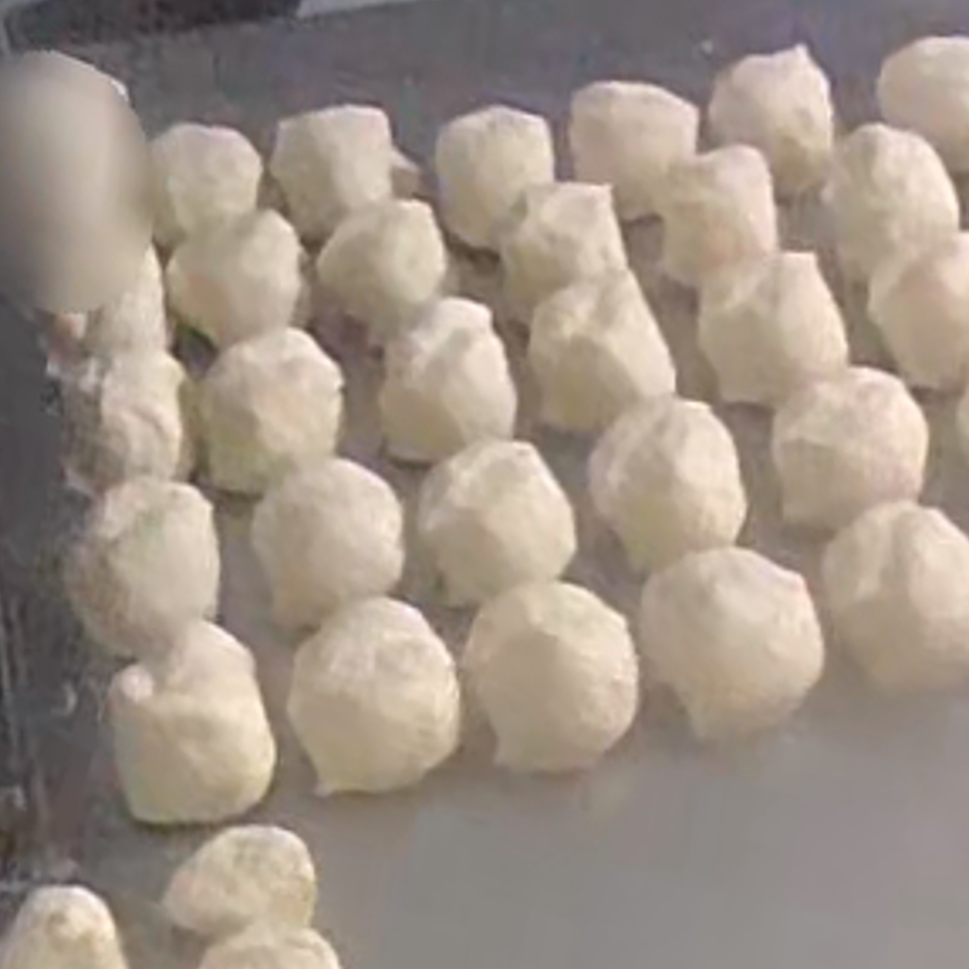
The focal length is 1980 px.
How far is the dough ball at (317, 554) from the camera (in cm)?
60.8
